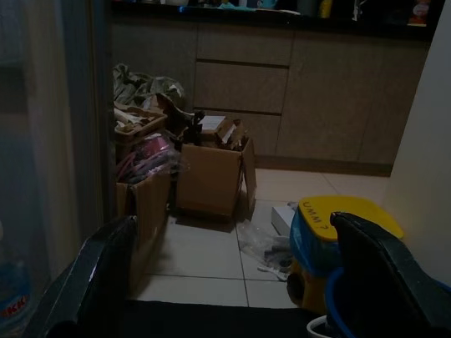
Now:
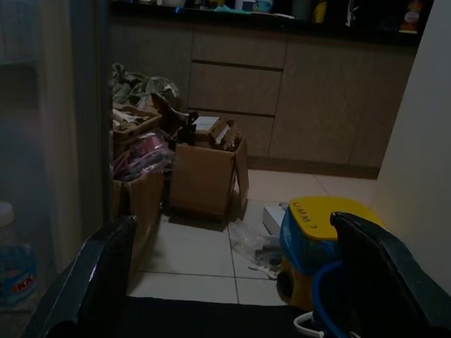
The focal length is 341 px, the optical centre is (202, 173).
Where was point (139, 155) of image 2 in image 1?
[145, 157]
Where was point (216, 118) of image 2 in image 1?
[222, 118]
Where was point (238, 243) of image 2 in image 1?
[247, 244]
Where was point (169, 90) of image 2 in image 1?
[175, 90]
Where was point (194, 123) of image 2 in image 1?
[200, 122]
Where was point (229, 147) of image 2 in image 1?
[236, 146]
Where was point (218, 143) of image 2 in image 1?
[224, 142]
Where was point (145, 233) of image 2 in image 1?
[152, 235]
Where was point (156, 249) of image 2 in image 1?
[163, 252]
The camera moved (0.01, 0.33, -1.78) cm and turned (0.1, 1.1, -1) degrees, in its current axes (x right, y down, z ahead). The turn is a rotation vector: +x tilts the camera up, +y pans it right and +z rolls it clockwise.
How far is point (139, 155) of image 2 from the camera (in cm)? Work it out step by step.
In image 1: (145, 157)
Lens distortion: small
With the camera's turn undone = (145, 157) rotated by (-0.1, -1.1, 1) degrees = (139, 156)
Parallax in y = 156 - 155 = 1 px, too small to triangulate
Estimated depth: about 90.7 cm
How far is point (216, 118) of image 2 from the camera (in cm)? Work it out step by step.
In image 1: (222, 118)
Lens distortion: small
With the camera's turn undone = (222, 118) rotated by (-0.1, -1.1, 1) degrees = (216, 119)
Parallax in y = 119 - 118 = 1 px, too small to triangulate
Estimated depth: about 122.1 cm
